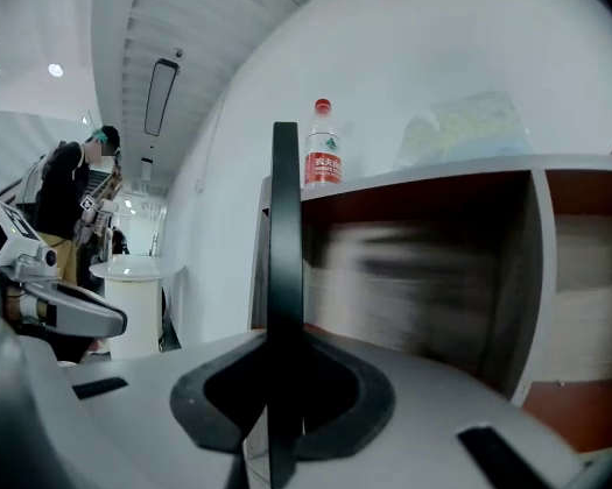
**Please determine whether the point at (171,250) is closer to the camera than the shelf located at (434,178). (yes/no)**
No.

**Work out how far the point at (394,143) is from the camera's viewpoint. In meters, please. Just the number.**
0.262

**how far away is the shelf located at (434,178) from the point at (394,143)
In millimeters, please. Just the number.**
190

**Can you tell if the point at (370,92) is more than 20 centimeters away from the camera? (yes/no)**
Yes.

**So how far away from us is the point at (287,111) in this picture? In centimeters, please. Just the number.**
47.6

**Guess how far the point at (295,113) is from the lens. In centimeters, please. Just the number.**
44.7

